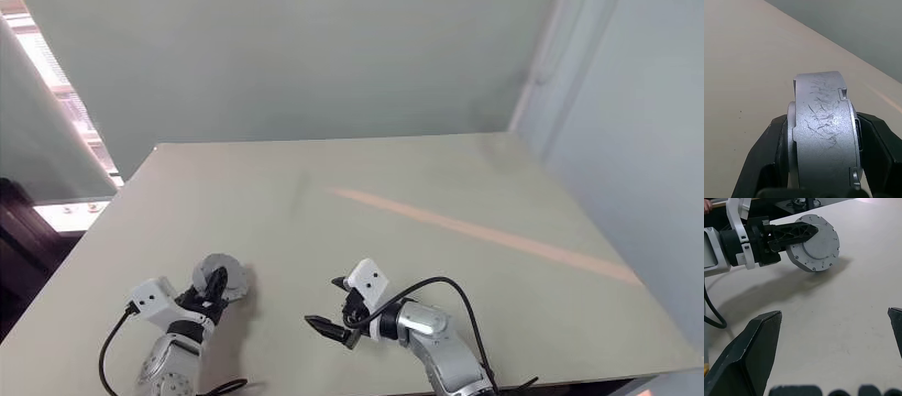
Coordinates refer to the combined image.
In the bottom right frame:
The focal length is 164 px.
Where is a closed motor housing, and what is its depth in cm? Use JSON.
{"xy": [814, 242], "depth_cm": 25.9}
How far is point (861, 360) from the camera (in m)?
0.168
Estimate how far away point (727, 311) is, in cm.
25.3
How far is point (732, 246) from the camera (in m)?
0.205
